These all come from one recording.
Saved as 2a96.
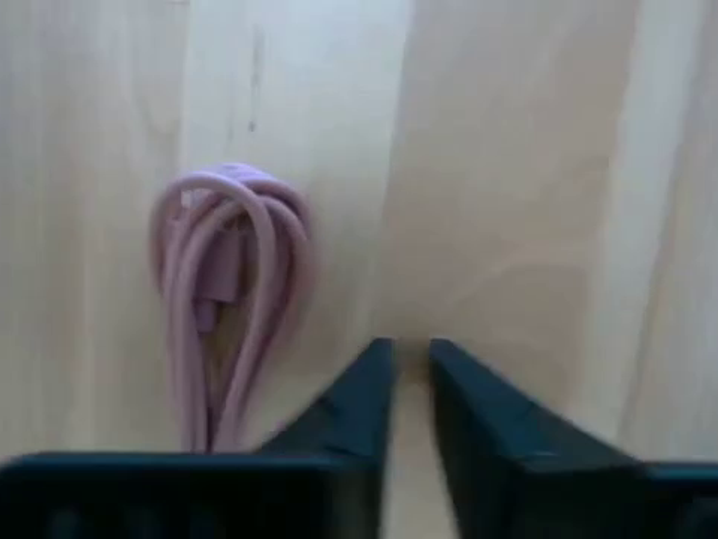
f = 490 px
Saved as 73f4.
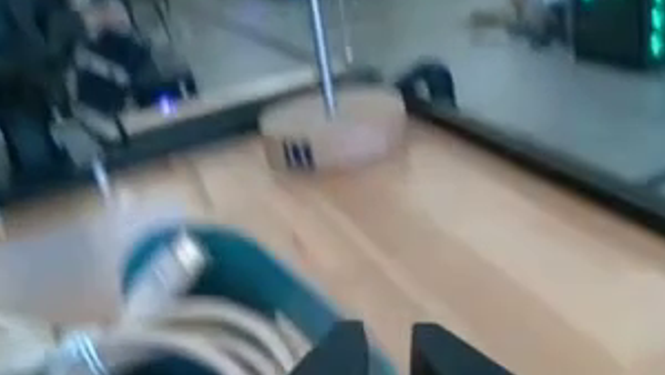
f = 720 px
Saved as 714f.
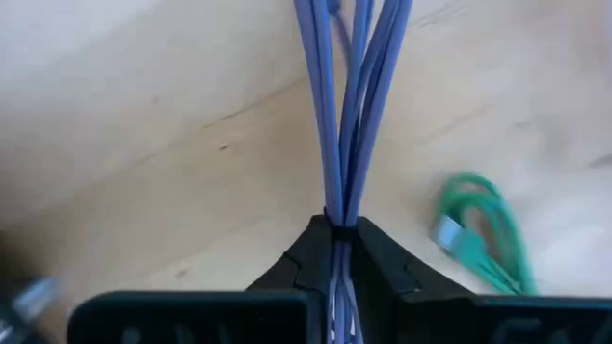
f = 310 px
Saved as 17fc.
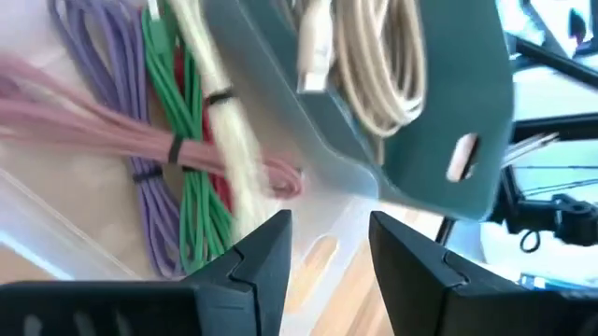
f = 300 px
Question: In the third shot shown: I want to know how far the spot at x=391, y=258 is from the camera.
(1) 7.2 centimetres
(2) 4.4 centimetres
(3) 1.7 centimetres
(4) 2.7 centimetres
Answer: 1

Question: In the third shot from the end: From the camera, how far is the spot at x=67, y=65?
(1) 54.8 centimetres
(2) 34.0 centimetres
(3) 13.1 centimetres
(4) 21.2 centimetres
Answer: 1

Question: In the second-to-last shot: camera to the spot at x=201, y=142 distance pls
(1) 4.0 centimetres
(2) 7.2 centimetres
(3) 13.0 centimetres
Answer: 3

